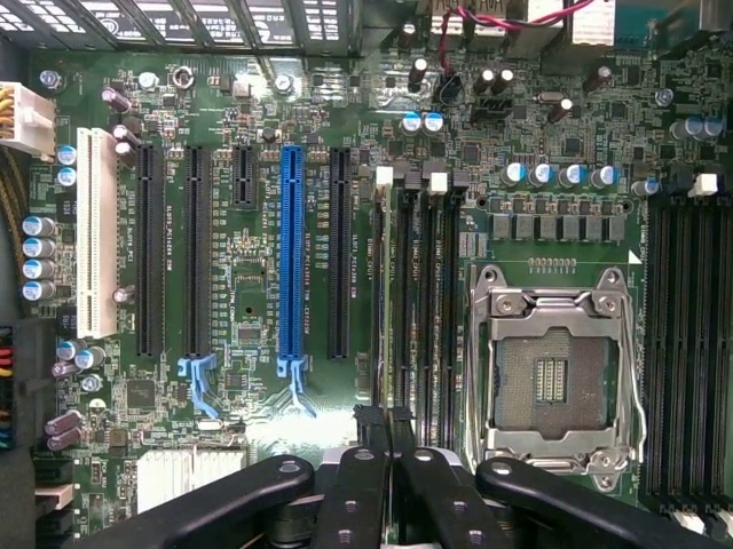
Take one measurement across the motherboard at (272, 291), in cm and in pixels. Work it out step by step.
Real span ~ 27.4 cm
Opposite edges: (24, 294), (647, 288)
Span in the image = sqrt((647 - 24)**2 + (294 - 288)**2) = 623 px
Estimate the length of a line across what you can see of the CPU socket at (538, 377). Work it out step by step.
Real span ~ 7.9 cm
Opposite edges: (464, 374), (635, 381)
Span in the image = sqrt((635 - 464)**2 + (381 - 374)**2) = 171 px
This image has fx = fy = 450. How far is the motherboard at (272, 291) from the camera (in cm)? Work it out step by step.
Distance = focal length * real span / span in the image = 450 * 27.4 / 623 = 19.8 cm
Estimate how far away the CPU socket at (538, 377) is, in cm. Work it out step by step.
Distance = focal length * real span / span in the image = 450 * 7.9 / 171 = 20.8 cm
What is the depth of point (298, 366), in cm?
19.1
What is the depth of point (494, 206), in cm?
20.3
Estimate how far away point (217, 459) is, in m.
0.194
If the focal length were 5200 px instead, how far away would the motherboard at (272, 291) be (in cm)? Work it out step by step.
Distance = focal length * real span / span in the image = 5200 * 27.4 / 623 = 228.7 cm
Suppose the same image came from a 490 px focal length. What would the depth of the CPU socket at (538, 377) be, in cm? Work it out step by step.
Distance = focal length * real span / span in the image = 490 * 7.9 / 171 = 22.6 cm
